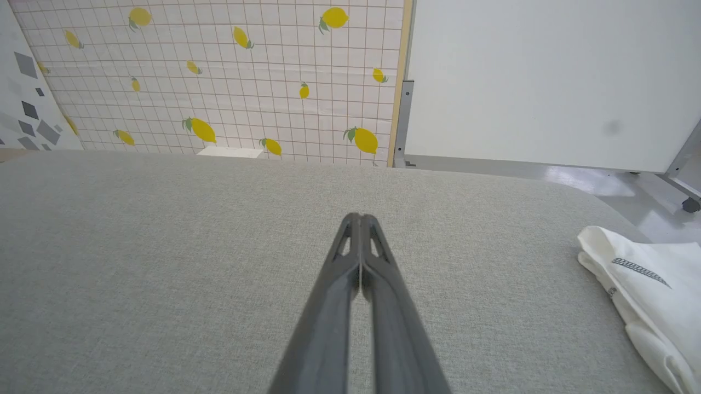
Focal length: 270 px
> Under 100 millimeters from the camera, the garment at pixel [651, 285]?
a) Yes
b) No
b) No
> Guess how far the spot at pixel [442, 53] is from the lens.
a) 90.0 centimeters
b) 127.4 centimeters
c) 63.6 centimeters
a) 90.0 centimeters
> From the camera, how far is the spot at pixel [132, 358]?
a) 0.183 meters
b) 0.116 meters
a) 0.183 meters
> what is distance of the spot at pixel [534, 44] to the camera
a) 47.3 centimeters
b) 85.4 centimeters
b) 85.4 centimeters
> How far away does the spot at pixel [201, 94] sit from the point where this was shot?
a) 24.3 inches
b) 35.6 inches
b) 35.6 inches
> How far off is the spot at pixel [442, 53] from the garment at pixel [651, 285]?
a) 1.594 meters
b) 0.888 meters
b) 0.888 meters
